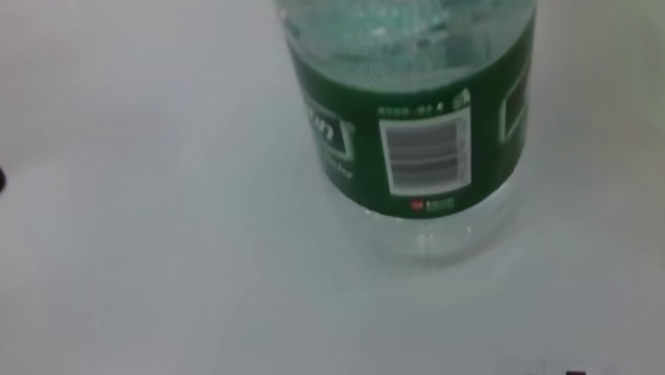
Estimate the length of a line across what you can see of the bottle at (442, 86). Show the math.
Actual size: about 5.6 cm
Endpoints: (299, 86), (529, 86)
Size in the image = 529 - 299 = 230 px
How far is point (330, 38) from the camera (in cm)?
18.5
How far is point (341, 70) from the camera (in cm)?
19.0
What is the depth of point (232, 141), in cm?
29.0
